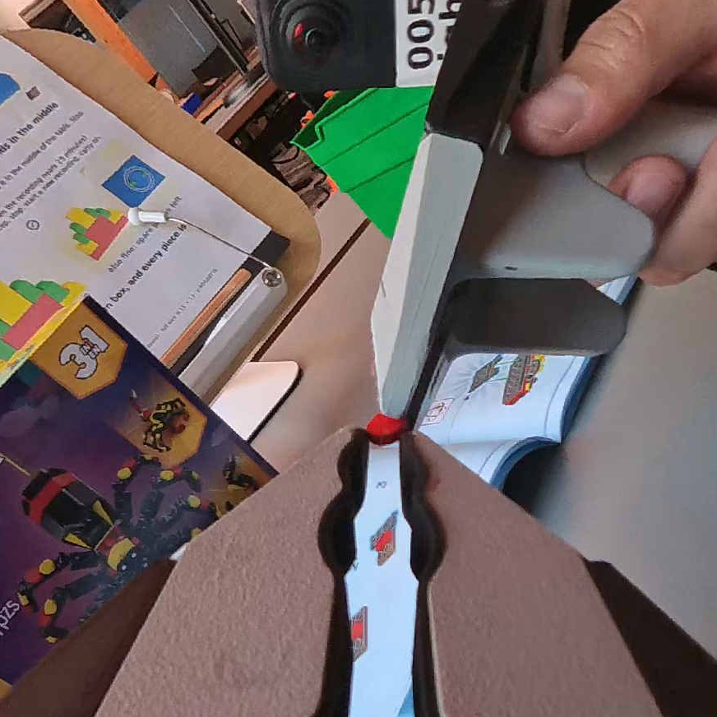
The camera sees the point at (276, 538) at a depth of 9.7cm.
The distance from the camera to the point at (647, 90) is 17.7cm.
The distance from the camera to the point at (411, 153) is 49.2cm.
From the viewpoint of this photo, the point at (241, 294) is 41.0cm away.
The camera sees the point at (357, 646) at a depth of 22.3cm.
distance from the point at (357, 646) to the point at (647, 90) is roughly 18.8cm
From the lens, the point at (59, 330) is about 29.2cm away.
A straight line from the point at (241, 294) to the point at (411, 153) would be 16.7cm long.
